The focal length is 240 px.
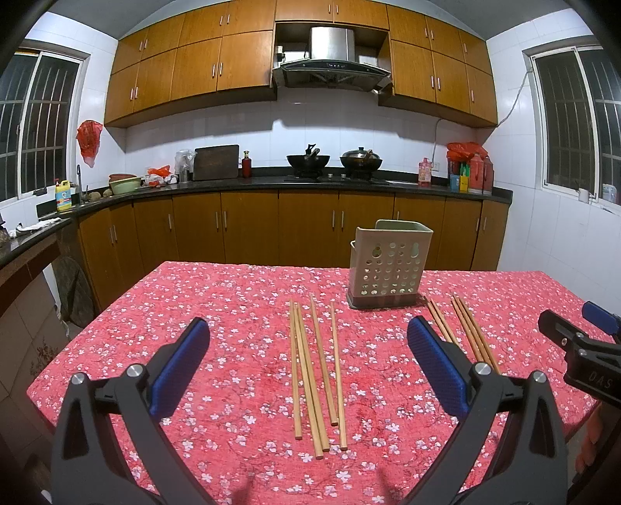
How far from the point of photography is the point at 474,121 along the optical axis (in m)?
1.589

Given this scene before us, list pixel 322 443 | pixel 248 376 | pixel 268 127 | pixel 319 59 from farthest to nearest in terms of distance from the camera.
pixel 268 127 → pixel 319 59 → pixel 248 376 → pixel 322 443

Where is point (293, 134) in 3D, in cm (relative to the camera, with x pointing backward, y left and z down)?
(-184.6, 13.6, -100.3)

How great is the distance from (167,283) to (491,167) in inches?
96.30

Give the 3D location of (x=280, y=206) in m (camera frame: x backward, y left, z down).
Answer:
(-1.483, 0.185, -0.297)

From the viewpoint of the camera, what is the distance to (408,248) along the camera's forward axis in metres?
0.367

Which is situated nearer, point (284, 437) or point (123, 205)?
point (284, 437)

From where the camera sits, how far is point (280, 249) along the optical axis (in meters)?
1.581

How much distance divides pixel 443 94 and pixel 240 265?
2.003 meters

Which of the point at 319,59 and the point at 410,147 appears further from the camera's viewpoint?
the point at 410,147

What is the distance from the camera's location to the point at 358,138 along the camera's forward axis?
73.51 inches

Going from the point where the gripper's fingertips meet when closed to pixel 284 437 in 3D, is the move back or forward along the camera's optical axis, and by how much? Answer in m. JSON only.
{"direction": "forward", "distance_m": 0.047}

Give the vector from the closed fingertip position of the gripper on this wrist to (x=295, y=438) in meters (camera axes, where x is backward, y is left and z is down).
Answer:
(-0.046, 0.013, 0.141)

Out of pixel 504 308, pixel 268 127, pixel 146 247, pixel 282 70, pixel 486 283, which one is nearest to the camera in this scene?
pixel 504 308

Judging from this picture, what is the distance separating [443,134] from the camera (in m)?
1.843

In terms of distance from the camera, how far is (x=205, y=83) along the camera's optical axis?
4.382 feet

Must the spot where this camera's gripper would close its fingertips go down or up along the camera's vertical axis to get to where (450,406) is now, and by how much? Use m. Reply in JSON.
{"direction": "down", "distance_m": 0.022}

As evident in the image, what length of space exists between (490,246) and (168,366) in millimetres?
2240

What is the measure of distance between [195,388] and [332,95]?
2174mm

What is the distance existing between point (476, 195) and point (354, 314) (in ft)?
5.719

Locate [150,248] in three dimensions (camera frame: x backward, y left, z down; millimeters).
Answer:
(-1536, 1221, -41)

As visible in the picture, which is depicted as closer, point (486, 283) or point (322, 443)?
point (322, 443)

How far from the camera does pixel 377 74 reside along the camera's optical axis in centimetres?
131.1

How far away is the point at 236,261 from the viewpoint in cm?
159.7

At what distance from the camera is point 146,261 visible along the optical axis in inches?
61.87

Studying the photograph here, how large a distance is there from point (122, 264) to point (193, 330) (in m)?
1.777

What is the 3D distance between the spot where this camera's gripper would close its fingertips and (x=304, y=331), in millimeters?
220
